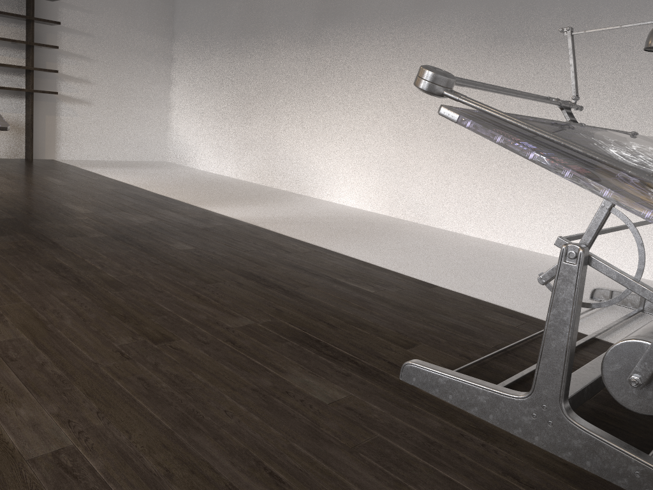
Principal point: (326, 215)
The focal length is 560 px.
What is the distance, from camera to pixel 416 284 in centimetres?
307

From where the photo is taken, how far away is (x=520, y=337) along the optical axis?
7.94 feet

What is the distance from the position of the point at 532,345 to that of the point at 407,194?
286cm

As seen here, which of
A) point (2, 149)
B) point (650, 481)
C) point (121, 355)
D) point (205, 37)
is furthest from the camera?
point (205, 37)

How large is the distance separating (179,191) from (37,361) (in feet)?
12.5

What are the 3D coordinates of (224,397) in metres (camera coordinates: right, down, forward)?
(-0.30, 0.54, 1.68)

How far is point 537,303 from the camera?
117 inches

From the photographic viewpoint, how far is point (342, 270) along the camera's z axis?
3.20 m

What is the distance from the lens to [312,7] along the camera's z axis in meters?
5.84

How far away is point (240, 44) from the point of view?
22.1 ft

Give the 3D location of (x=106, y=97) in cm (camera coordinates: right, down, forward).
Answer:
(-285, -153, 731)

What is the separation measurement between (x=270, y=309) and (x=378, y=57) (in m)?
3.45

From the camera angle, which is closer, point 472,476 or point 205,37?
point 472,476

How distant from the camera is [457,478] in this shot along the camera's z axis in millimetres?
1401

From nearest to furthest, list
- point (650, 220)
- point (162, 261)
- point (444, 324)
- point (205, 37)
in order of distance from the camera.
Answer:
point (650, 220)
point (444, 324)
point (162, 261)
point (205, 37)

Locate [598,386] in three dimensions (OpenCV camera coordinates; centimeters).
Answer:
(86, 54, 178)

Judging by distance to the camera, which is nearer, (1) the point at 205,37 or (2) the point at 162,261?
(2) the point at 162,261

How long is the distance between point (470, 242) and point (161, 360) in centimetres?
305

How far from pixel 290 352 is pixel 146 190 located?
3.72 meters

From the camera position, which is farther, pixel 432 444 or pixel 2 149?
pixel 2 149

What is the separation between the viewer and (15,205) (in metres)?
4.07

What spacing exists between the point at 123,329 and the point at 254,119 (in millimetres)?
4775

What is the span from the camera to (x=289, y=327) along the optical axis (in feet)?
7.47
